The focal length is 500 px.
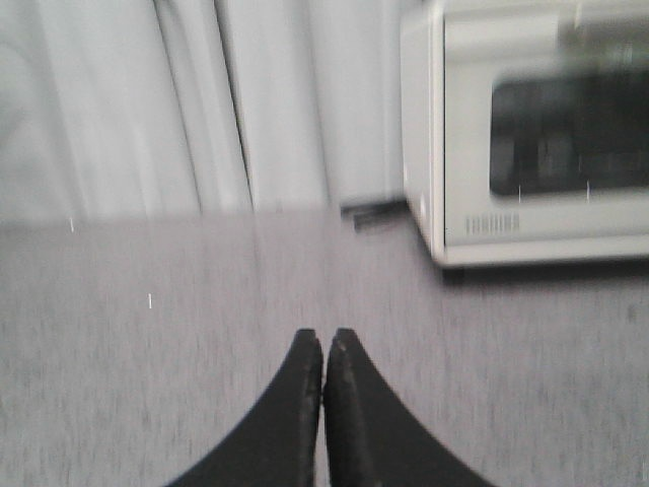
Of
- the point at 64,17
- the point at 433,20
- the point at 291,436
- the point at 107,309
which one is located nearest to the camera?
the point at 291,436

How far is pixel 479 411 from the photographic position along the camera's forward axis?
262 millimetres

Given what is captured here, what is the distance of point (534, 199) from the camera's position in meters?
0.371

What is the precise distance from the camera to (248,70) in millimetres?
630

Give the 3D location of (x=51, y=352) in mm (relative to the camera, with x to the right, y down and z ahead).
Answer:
(-195, 92, 360)

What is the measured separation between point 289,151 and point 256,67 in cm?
11.3

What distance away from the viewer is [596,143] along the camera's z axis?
359mm

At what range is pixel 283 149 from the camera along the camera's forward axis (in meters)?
0.662

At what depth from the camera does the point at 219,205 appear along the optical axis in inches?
27.01

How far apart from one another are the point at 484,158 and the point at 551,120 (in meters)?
0.052

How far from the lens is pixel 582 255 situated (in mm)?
360

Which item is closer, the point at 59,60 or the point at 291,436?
the point at 291,436

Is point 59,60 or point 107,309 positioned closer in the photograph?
point 107,309

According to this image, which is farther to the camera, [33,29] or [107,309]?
[33,29]

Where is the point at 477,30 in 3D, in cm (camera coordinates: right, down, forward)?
(10.3, -13.0, 34.1)

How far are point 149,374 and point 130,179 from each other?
42.4 centimetres

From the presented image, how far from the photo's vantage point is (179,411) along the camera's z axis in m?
0.283

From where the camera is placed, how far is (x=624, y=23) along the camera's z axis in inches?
12.94

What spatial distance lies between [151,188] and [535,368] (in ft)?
1.795

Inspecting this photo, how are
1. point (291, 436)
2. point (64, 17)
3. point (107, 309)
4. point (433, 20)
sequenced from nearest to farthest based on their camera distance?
point (291, 436), point (433, 20), point (107, 309), point (64, 17)

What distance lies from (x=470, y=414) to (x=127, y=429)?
0.598 ft

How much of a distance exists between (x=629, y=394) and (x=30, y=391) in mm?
348

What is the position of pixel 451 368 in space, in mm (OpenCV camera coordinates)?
(75, 87, 299)
